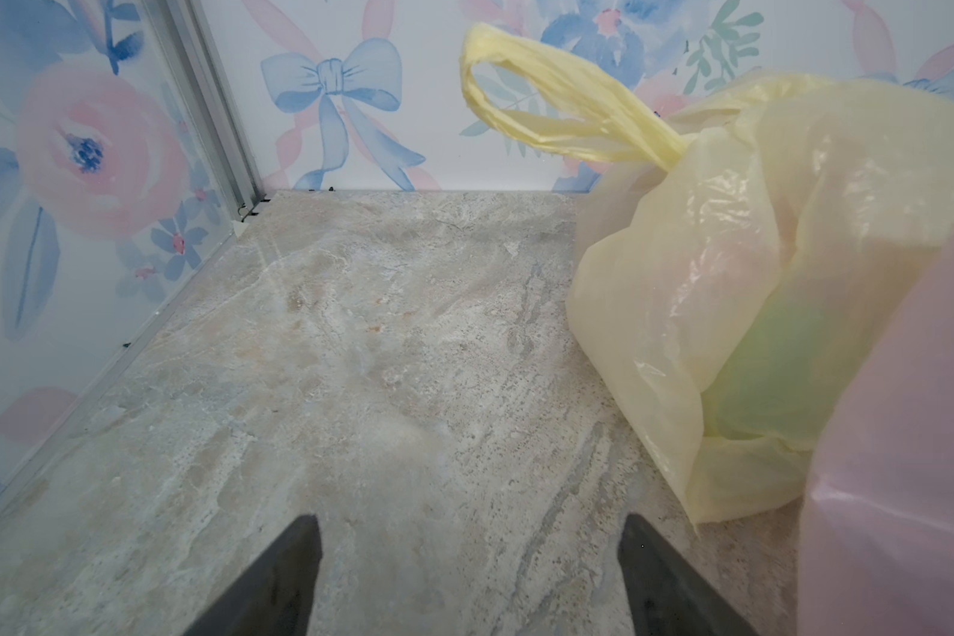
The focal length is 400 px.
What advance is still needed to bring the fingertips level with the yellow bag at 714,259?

0.073 m

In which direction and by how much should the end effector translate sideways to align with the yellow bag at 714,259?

right 0.087 m

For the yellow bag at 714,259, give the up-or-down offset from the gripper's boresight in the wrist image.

up 0.035 m

